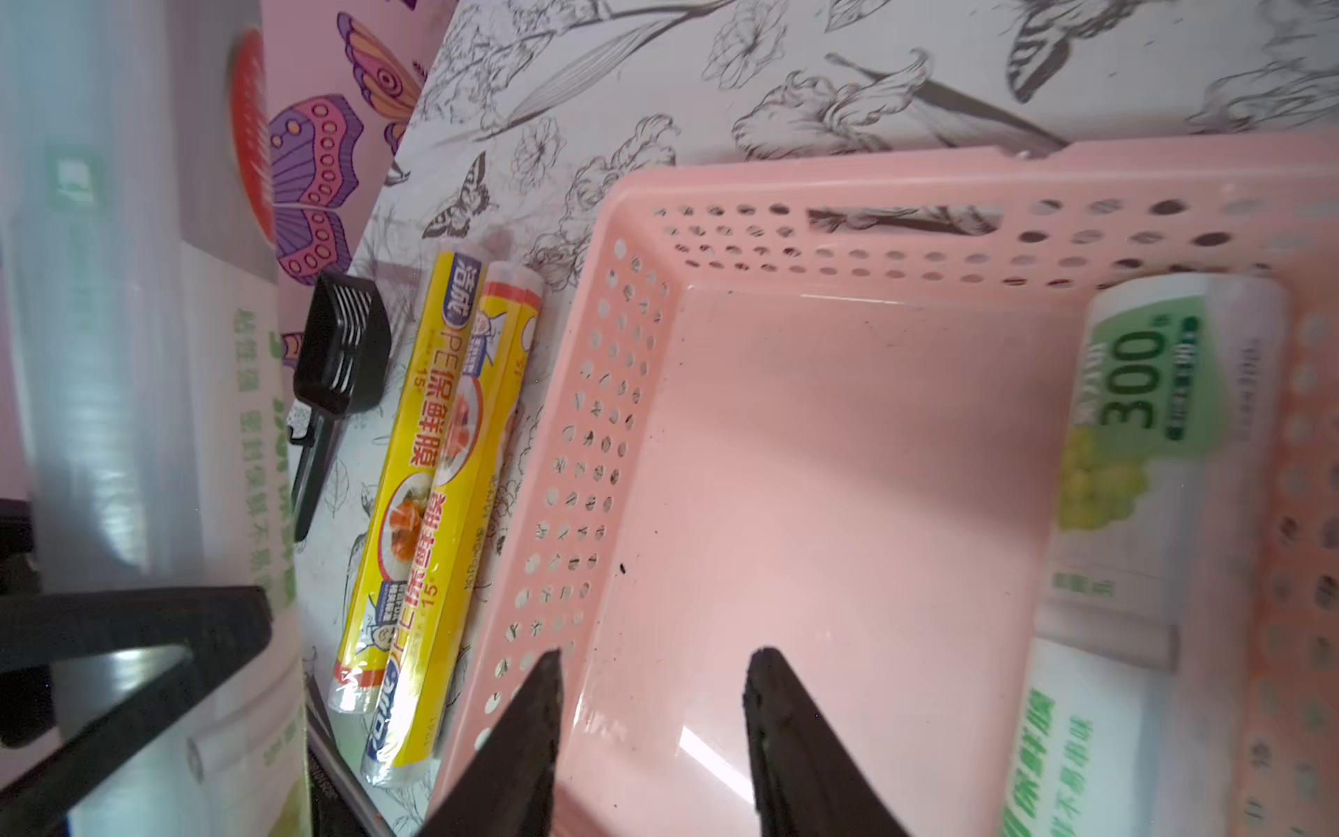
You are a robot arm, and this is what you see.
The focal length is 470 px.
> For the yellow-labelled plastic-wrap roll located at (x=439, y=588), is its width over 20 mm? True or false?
True.
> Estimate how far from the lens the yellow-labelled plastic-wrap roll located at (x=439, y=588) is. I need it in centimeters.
28.6
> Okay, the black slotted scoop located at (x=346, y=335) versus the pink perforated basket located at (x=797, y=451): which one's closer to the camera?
pink perforated basket
